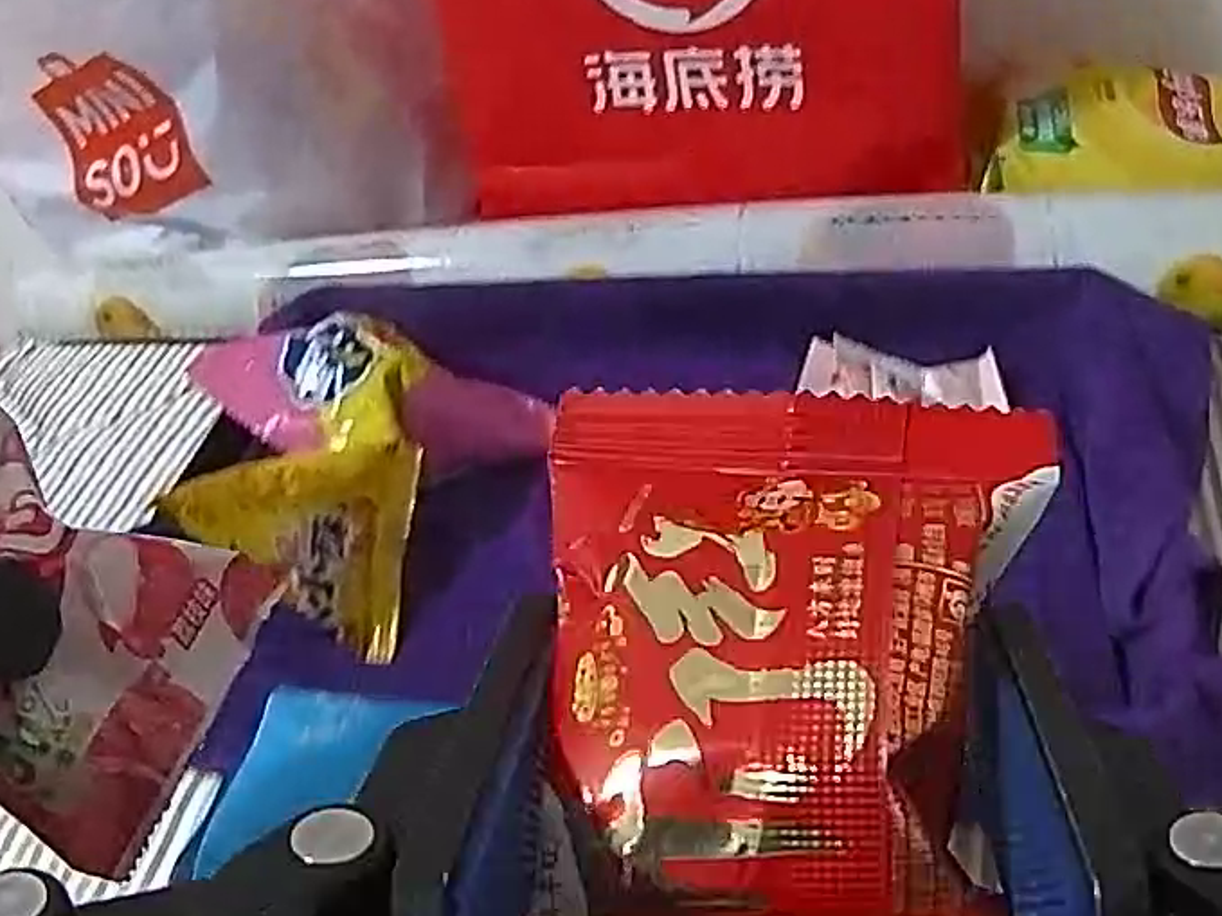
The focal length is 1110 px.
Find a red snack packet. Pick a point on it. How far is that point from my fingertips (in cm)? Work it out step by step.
Where the fingertips would meet: at (780, 653), depth ≈ 12.9 cm
Red snack packet: at (763, 565), depth ≈ 10.6 cm
Forward = object depth - fingertip depth = 10.6 - 12.9 = -2.3 cm
Right of the fingertips ≈ -0.2 cm
Down from the fingertips ≈ -1.5 cm
Straight-line distance = √(forward² + right² + down²) = √((-2.3)² + (-0.2)² + (-1.5)²) = 2.8 cm
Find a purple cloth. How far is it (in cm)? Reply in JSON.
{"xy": [1123, 598], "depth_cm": 28.7}
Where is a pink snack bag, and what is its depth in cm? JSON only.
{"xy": [83, 753], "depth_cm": 14.6}
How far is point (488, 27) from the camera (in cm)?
45.9
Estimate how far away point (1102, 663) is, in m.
0.29
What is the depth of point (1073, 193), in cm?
44.0
